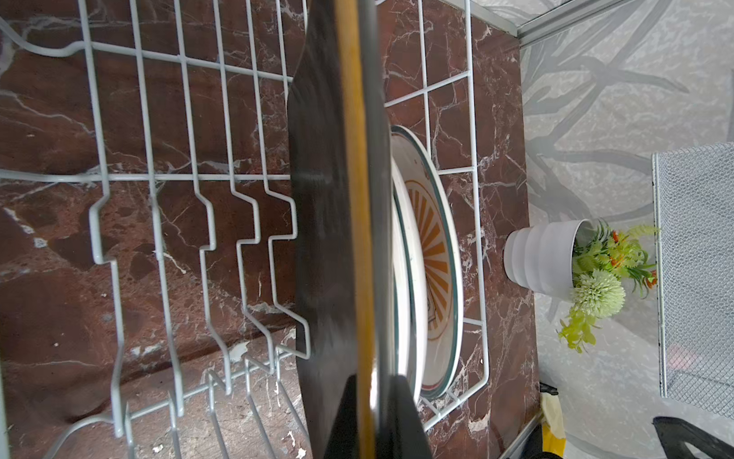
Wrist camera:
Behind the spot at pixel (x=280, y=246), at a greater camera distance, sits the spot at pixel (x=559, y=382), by 38 cm.
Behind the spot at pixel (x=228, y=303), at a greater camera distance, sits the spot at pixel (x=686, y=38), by 17 cm.
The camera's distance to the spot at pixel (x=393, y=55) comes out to 37 cm.
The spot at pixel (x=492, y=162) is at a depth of 51 cm.
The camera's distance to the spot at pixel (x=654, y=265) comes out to 43 cm.
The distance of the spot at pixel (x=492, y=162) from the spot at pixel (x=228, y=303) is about 45 cm.
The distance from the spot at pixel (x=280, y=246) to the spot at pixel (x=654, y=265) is 52 cm.
